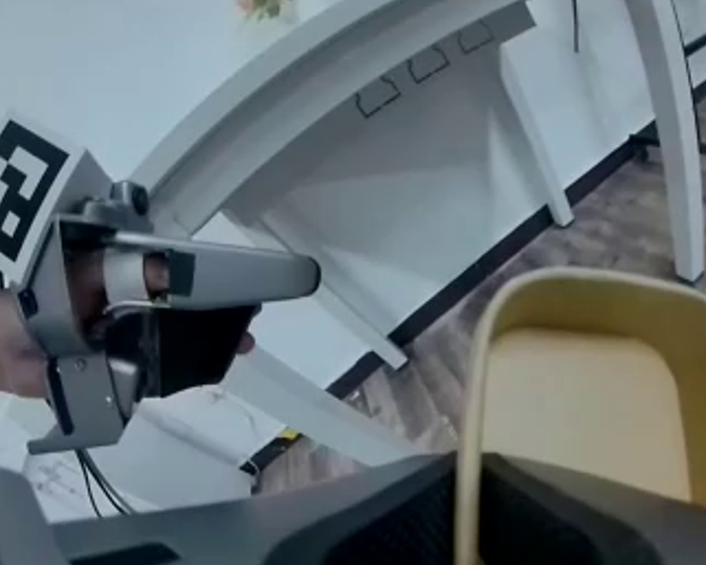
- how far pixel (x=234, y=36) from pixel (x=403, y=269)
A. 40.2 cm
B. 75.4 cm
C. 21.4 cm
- B.
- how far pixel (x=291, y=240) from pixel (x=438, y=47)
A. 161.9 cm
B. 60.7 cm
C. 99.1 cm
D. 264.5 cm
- B.
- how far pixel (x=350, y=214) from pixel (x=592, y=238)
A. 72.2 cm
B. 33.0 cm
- A.
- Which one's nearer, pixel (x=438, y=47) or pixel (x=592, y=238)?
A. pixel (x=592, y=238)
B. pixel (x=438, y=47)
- B.
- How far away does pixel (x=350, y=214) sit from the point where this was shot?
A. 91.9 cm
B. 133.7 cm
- A.
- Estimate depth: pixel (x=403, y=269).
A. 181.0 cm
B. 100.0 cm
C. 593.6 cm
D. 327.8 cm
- B.
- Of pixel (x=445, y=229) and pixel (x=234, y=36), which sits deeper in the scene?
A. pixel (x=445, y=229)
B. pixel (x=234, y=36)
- A.
